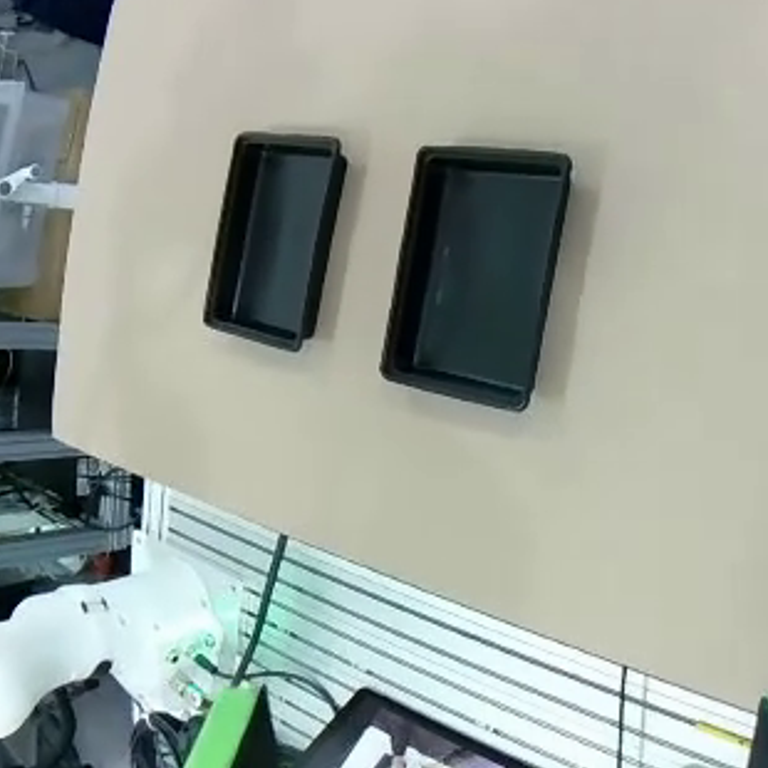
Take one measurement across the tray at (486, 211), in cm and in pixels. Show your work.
Actual size ≈ 19.1 cm
Edge pixels: (453, 397), (497, 151)
Size in pixels = sqrt((497 - 453)^2 + (397 - 151)^2) = 250 px
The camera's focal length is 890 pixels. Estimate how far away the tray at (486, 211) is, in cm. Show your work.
Distance from the camera = focal length * actual size / size in pixels = 890 * 19.1 / 250 = 68.0 cm
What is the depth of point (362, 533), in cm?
76.9
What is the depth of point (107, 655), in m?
0.973
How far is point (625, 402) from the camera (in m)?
0.628
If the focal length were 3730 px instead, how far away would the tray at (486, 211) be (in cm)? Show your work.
Distance from the camera = focal length * actual size / size in pixels = 3730 * 19.1 / 250 = 285.0 cm
